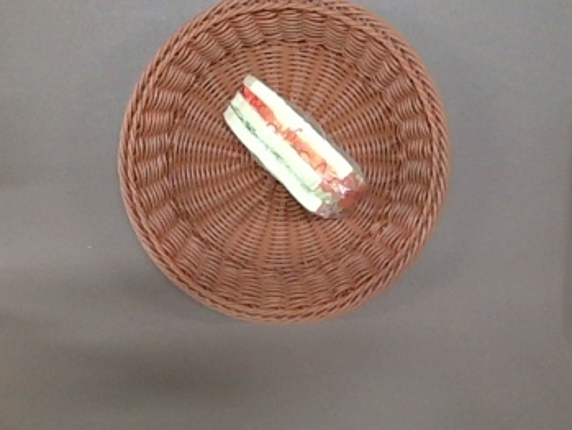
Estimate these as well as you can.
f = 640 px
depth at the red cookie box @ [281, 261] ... not in frame
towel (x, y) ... not in view
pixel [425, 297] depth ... 0.647 metres
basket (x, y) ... [187, 207]
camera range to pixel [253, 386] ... 0.655 metres
